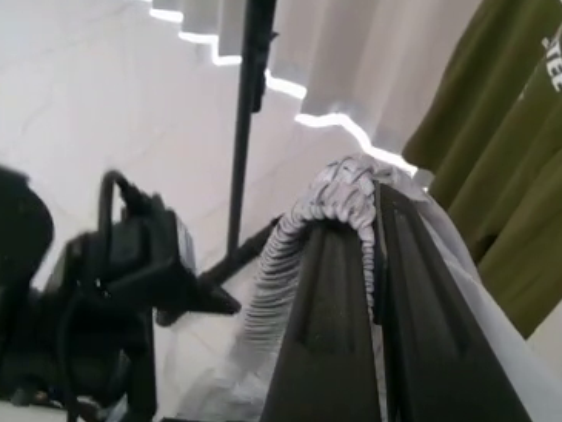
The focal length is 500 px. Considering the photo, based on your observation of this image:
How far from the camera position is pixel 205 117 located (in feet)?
4.832

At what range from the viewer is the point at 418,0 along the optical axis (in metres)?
1.162

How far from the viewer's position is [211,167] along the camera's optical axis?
134.4cm

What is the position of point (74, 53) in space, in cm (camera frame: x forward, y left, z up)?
(157.5, 62.8, 48.3)

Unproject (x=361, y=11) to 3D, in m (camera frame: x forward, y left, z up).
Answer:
(1.282, -0.209, 0.518)

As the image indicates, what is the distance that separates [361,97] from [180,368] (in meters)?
0.875

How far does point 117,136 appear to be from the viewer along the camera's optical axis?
1371 mm

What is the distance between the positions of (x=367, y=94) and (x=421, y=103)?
175mm

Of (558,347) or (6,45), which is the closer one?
(558,347)

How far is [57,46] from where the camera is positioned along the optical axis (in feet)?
5.196

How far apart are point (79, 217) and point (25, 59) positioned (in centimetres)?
63.8

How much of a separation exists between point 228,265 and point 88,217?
353mm

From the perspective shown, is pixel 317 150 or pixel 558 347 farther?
pixel 317 150

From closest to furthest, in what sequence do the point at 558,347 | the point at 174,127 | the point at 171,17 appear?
the point at 558,347
the point at 174,127
the point at 171,17

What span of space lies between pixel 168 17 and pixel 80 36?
0.305 m

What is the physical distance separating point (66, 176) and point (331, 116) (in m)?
0.743

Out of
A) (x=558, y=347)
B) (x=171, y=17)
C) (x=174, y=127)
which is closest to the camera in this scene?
(x=558, y=347)

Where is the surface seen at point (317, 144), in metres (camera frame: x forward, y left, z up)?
(1.453, -0.110, 0.195)

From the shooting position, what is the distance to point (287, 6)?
143.4cm

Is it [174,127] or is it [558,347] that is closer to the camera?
[558,347]

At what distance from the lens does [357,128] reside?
147.1 cm

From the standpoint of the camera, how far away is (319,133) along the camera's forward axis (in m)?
1.483

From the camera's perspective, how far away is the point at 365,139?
1.461 m
